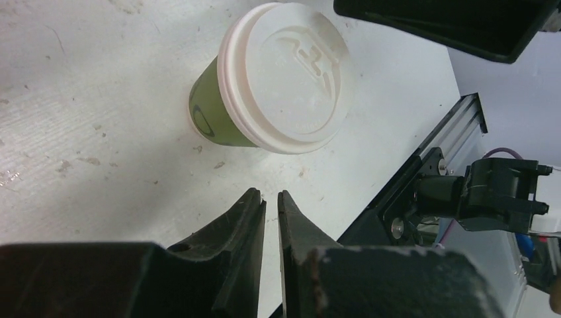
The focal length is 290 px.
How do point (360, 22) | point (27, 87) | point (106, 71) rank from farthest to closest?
point (360, 22) → point (106, 71) → point (27, 87)

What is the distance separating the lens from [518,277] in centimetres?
74.1

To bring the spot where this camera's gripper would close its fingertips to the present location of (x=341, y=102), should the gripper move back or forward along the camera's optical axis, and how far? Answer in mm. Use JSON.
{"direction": "forward", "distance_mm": 28}

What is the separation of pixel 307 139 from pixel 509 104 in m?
0.61

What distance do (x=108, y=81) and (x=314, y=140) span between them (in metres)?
0.16

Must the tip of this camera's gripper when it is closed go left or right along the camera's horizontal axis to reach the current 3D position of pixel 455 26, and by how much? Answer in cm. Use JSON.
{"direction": "right", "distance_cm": 8.2}

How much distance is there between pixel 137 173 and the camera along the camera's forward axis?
21.9cm

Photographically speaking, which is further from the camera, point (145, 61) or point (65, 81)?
point (145, 61)

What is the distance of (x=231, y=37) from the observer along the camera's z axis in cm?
14.4

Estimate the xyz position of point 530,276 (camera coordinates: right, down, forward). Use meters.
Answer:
(0.708, 0.321, 0.798)

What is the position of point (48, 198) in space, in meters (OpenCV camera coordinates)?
(-0.152, 0.024, 0.187)

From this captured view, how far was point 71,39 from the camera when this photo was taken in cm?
19.6

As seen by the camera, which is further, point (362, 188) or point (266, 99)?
point (362, 188)

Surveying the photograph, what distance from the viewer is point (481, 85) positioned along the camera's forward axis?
1.907ft

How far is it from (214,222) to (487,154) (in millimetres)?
735

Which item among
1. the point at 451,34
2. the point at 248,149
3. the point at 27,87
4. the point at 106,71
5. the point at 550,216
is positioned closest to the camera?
the point at 451,34

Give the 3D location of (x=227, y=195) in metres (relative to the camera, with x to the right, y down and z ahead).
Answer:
(-0.047, 0.030, 0.262)

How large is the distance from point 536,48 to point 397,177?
14.20 inches

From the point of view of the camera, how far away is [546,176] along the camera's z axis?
0.32 metres

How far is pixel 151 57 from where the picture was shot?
0.23 meters

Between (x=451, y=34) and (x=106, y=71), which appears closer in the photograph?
(x=451, y=34)

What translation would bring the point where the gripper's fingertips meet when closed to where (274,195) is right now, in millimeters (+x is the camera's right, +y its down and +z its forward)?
(0, 17, 143)

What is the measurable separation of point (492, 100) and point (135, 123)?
26.28 inches

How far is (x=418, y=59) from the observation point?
0.47 m

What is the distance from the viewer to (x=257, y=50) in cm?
14.4

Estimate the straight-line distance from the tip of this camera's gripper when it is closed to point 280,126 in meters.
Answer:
0.04

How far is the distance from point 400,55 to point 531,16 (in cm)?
36.2
